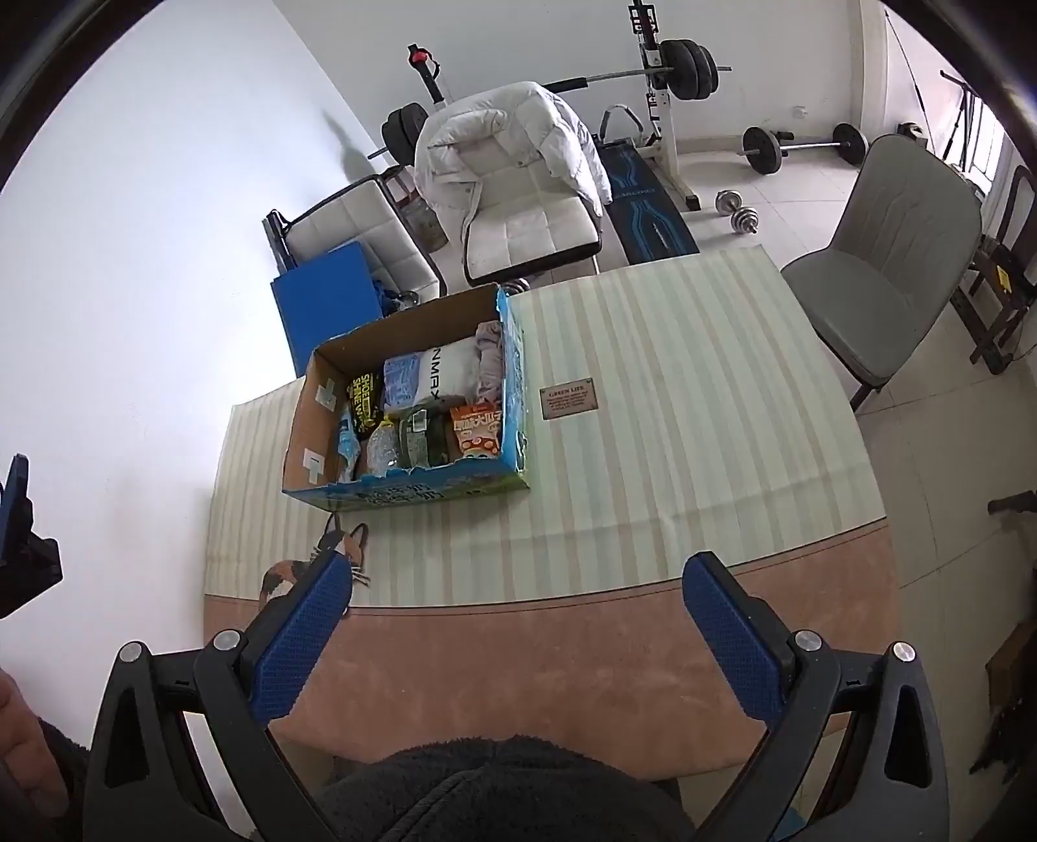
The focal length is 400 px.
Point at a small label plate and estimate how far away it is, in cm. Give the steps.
Location: (569, 397)
Edges: (541, 404), (595, 393)
Apparent size = √((595 − 541)² + (404 − 393)²) = 55 px
True size ≈ 8.2 cm
Distance from the camera = focal length × true size ÷ apparent size = 400 × 8.2 ÷ 55 = 59.6 cm
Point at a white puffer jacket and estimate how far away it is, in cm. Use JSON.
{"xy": [553, 132], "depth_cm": 110.1}
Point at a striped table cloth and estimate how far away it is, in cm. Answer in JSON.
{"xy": [649, 421], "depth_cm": 53.6}
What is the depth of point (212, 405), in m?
0.791
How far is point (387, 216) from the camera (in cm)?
105.8
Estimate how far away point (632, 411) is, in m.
0.549
